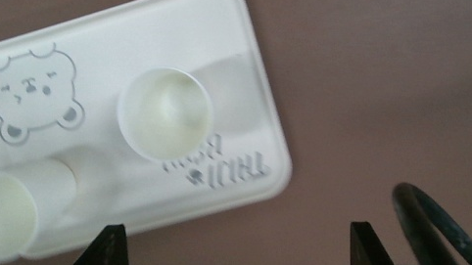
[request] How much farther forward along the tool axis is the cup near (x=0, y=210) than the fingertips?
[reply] ~157 mm.
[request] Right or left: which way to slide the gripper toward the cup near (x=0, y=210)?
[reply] Left.
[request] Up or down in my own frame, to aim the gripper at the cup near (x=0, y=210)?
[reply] Down.
